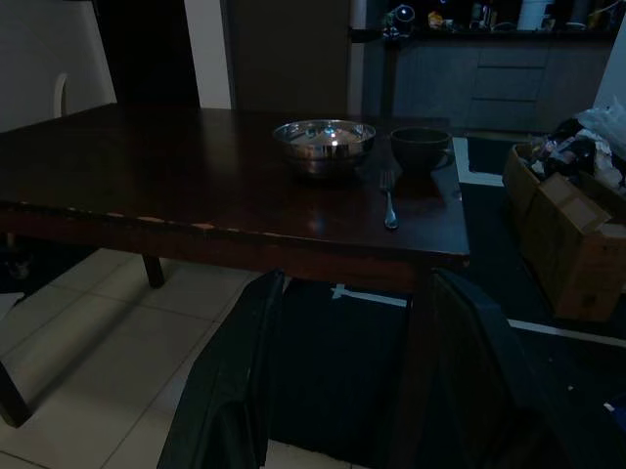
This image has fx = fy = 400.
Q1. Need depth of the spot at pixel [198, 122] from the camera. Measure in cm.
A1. 97.2

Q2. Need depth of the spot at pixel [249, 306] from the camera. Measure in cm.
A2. 8.6

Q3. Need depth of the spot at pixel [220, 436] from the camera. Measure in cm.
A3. 6.3

